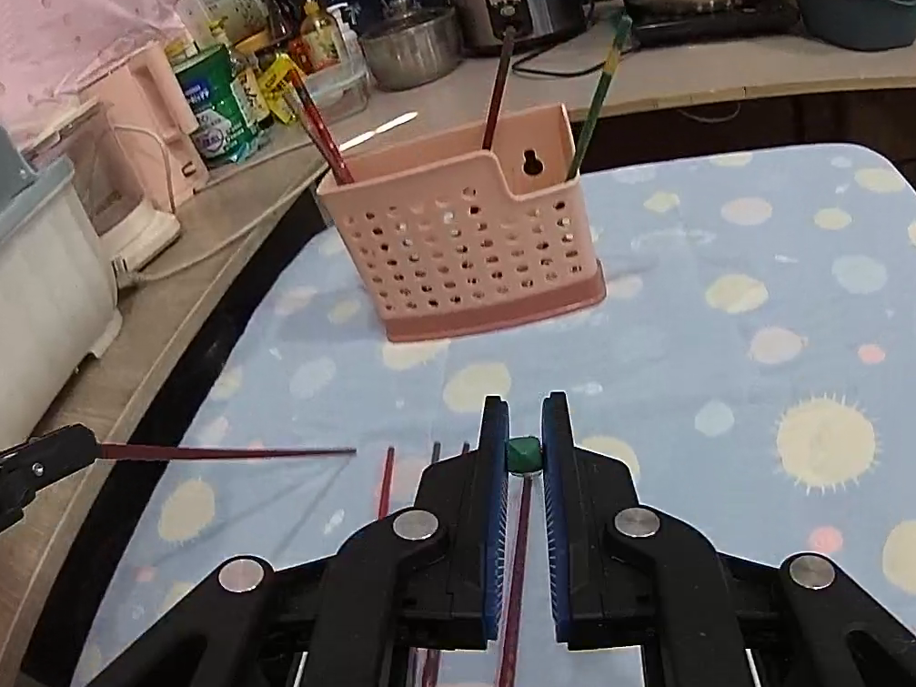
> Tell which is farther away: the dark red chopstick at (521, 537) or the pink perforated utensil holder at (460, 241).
the pink perforated utensil holder
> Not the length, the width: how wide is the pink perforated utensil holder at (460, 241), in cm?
17.8 centimetres
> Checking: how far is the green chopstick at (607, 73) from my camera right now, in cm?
33.8 centimetres
